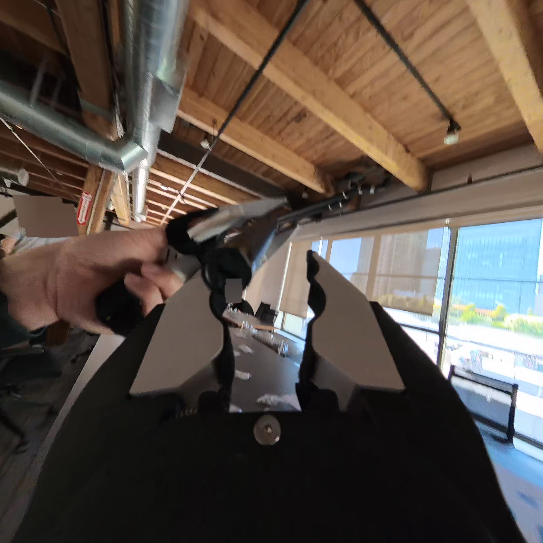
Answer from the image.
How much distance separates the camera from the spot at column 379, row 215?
157.3 in
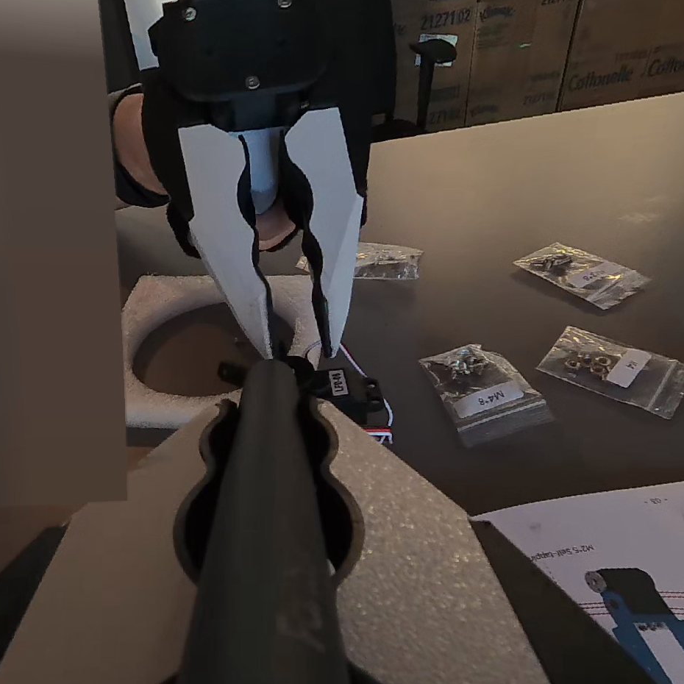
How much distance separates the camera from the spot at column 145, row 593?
2.9 in
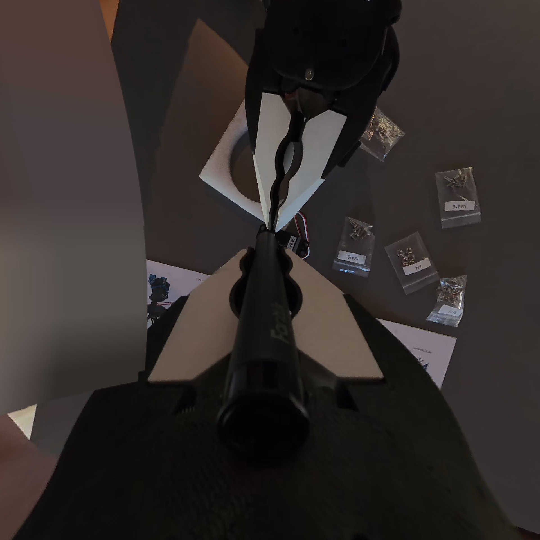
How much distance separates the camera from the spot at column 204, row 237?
11.0 in
